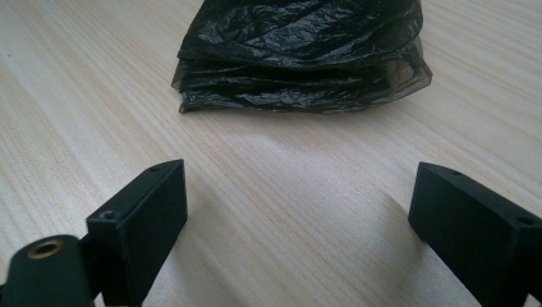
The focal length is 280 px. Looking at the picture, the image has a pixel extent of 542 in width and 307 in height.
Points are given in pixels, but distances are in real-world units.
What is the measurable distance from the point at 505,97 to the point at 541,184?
47 millimetres

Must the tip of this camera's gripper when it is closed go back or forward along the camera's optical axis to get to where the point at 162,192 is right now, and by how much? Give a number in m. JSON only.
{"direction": "back", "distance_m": 0.037}

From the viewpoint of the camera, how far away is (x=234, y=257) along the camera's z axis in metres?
0.105

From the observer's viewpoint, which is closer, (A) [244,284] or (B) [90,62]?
(A) [244,284]

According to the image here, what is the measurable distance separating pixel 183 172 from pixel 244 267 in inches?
1.71

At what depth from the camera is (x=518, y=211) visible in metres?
0.062

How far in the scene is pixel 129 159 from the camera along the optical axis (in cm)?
12.3

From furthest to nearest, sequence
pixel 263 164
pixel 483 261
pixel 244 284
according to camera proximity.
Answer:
pixel 263 164 → pixel 244 284 → pixel 483 261

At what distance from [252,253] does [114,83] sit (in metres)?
0.110

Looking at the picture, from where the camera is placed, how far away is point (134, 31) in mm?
160

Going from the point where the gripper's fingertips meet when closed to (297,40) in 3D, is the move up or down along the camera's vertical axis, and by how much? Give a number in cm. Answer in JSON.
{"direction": "up", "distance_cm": 6.0}

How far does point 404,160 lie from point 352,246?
1.83 inches

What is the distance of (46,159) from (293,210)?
4.35 inches

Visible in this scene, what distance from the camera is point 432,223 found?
82 millimetres

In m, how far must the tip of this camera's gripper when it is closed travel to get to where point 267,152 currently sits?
0.018

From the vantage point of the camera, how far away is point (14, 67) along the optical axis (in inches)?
5.79

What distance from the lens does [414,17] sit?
4.81 inches

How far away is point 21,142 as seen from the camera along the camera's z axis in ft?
0.413

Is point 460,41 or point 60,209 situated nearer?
point 60,209

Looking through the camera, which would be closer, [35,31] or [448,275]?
[448,275]

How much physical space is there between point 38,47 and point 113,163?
0.093 metres

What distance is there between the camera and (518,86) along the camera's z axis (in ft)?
0.469

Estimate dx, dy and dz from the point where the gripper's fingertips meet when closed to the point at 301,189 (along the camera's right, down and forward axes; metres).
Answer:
(0.004, 0.009, 0.005)

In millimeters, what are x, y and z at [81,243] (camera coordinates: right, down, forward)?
(-40, 19, 58)

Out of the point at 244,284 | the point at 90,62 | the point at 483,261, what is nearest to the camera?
the point at 483,261

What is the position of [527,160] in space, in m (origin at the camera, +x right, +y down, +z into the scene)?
(0.114, 0.003, 0.123)

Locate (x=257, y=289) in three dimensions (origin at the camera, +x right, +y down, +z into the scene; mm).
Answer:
(-5, 49, 100)
